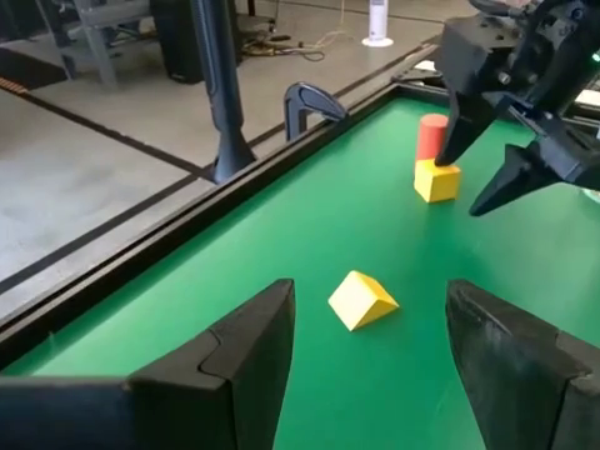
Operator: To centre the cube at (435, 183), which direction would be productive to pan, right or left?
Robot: Right
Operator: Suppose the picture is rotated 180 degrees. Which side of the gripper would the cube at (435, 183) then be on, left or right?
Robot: Left
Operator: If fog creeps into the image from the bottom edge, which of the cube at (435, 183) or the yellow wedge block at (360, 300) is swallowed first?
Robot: The yellow wedge block
